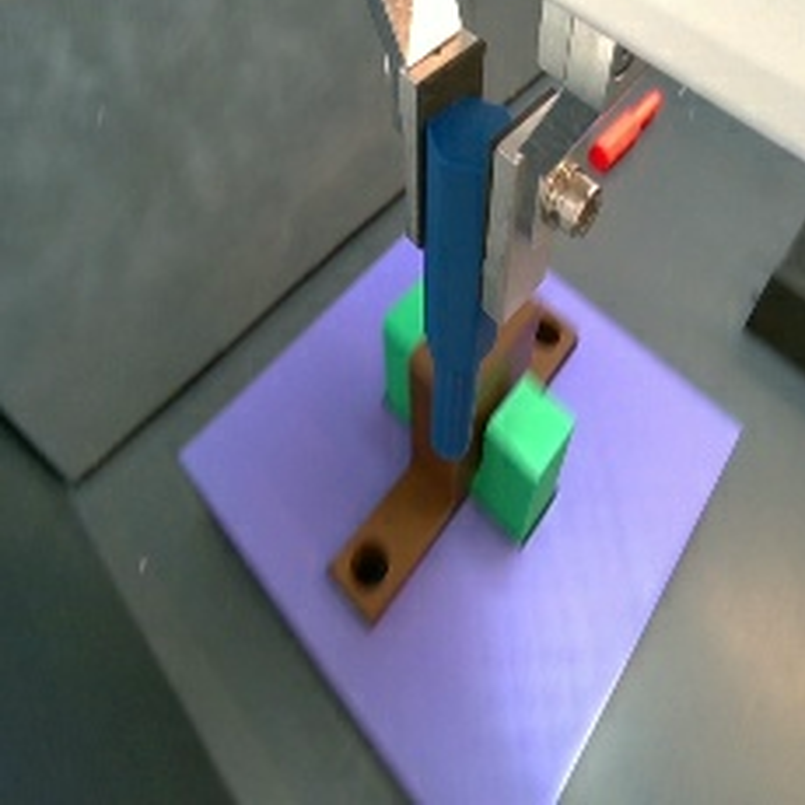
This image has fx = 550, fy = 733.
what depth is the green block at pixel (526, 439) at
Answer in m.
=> 0.251 m
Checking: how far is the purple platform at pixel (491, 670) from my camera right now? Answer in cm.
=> 25.5 cm
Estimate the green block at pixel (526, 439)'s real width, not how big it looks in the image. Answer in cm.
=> 3.5 cm
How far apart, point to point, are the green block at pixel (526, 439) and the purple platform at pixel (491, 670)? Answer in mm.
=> 83 mm
